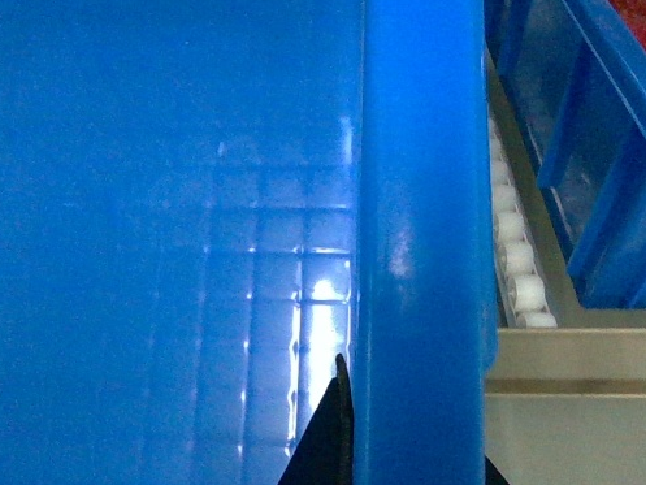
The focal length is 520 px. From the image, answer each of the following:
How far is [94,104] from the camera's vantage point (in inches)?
10.31

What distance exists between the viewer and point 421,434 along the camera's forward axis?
6.3cm

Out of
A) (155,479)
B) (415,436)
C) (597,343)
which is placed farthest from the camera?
(597,343)

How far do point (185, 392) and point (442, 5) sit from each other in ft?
0.612

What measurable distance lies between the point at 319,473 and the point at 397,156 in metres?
0.044

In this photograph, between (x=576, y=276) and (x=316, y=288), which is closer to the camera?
(x=316, y=288)

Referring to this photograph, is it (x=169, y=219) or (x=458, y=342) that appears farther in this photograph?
(x=169, y=219)

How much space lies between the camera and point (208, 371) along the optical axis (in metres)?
0.219

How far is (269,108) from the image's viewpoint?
256 mm

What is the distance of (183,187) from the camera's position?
24.6 cm

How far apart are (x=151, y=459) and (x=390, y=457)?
0.175 meters

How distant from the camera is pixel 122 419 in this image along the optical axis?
21.4 centimetres

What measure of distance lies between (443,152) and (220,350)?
0.567ft

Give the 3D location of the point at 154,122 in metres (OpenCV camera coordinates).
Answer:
(-0.082, -0.058, 0.257)

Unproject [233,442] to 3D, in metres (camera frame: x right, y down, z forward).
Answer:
(-0.037, 0.082, 0.209)

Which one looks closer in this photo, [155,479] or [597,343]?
[155,479]

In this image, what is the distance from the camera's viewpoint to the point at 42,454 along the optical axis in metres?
0.211

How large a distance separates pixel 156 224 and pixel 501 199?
336mm

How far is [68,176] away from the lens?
0.822ft

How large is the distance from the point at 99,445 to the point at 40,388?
0.037 meters

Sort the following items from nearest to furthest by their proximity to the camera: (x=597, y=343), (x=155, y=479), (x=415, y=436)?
(x=415, y=436) → (x=155, y=479) → (x=597, y=343)

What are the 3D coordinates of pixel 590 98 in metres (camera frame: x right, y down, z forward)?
(0.177, -0.095, 0.346)

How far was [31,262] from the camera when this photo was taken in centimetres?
23.9
